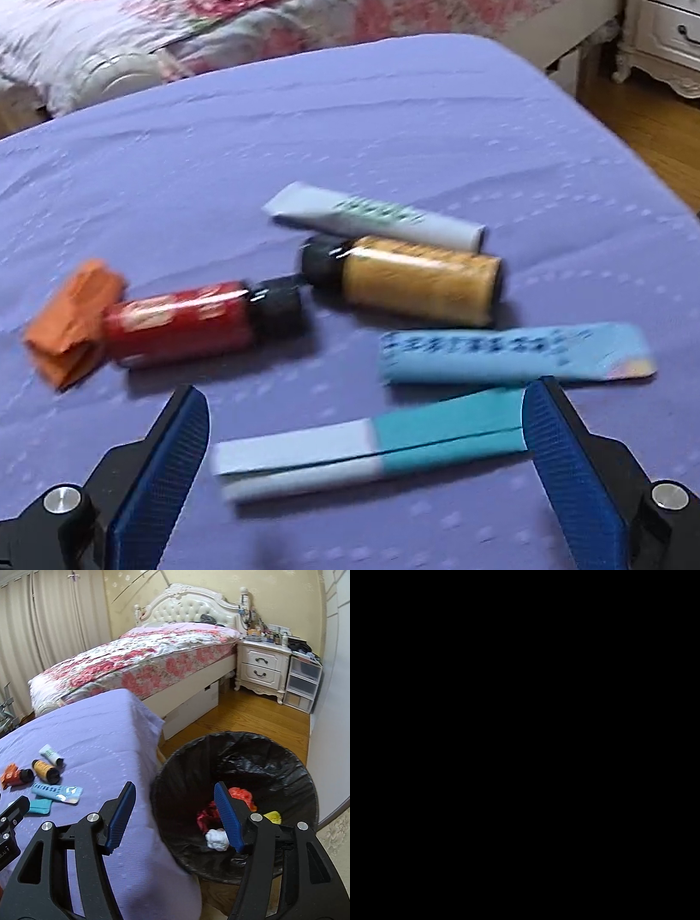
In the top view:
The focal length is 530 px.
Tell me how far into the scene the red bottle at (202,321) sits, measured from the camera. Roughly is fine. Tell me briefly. Roughly 17 cm.
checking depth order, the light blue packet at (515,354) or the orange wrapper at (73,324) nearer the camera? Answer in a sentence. The light blue packet sits closer.
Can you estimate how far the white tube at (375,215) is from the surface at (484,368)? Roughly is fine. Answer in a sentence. My estimate is 8 cm.
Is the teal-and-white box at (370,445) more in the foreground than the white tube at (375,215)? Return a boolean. true
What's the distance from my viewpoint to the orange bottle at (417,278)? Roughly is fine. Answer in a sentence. It's roughly 17 cm from the lens.
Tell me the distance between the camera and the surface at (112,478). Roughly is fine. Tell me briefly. About 8 cm from the camera.
